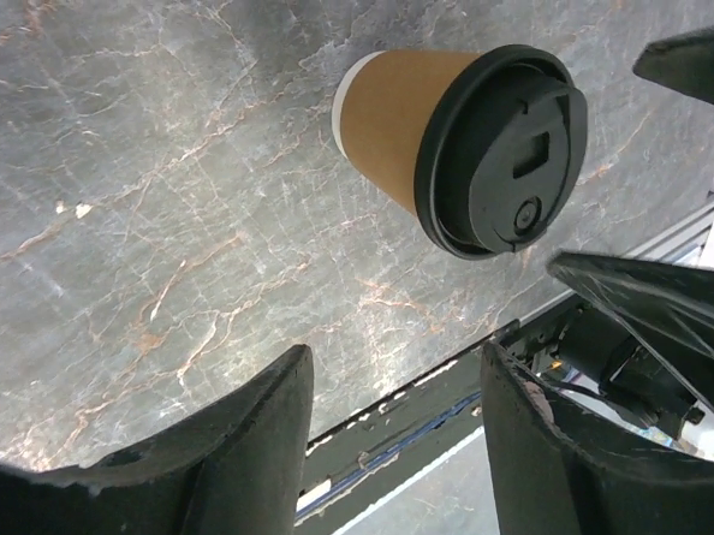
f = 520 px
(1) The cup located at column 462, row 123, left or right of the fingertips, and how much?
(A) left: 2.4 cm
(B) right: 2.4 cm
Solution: B
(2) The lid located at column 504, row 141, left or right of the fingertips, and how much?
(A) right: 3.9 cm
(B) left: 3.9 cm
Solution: A
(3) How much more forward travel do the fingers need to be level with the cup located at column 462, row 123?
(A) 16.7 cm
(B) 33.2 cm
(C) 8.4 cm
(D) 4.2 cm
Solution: C
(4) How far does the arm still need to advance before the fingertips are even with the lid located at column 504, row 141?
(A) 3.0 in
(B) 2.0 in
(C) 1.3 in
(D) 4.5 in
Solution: A
